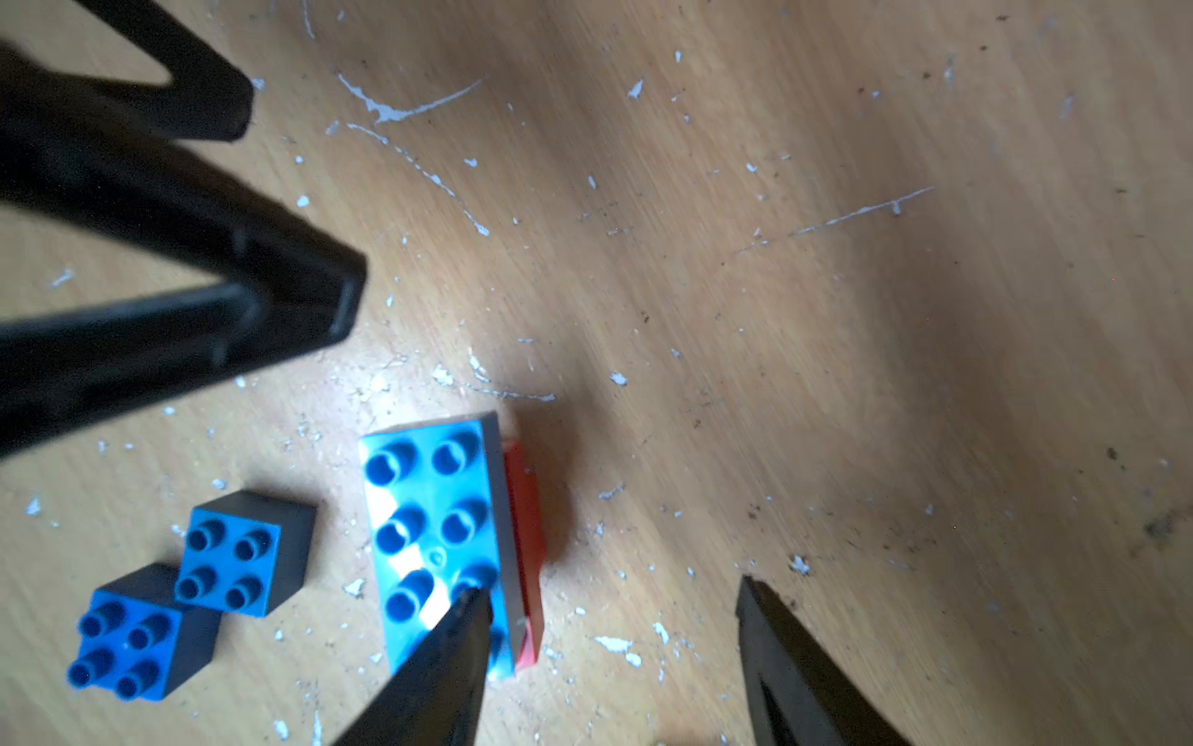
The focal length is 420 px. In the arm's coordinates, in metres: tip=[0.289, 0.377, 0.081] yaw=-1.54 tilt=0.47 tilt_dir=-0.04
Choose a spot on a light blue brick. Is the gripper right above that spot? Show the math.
Light blue brick: at (432, 518)
Spot straight below the gripper: (597, 507)
Gap right in the picture ~ -0.046 m
Gap up in the picture ~ 0.013 m (as if seen from straight overhead; perspective puts the point's pixel below the landing spot)
Picture right, in the arm's axes = (cos(yaw), sin(yaw)) = (cos(-1.54), sin(-1.54)) = (0.031, -1.000)
Picture up, in the arm's axes = (-sin(yaw), cos(yaw)) = (1.000, 0.031)
Move = gap right * picture right + gap up * picture up = -0.046 * (0.031, -1.000) + 0.013 * (1.000, 0.031) = (0.012, 0.046) m
New position = tip + move = (0.289, 0.377) + (0.012, 0.046) = (0.301, 0.423) m
Distance to move = sqrt(0.012**2 + 0.046**2) = 0.048 m
Lined up (within 0.02 m)? 0.048 >= 0.02, so no
